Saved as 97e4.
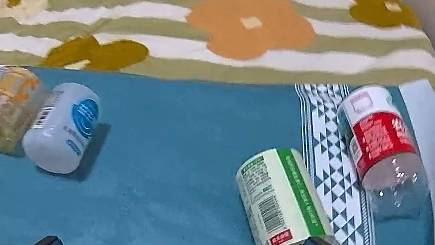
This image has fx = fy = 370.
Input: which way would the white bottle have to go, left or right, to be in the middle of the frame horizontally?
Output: right
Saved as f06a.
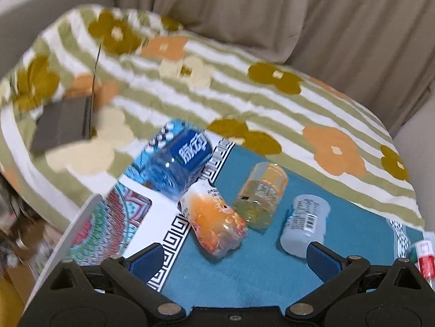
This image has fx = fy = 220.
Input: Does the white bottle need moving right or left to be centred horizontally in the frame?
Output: left
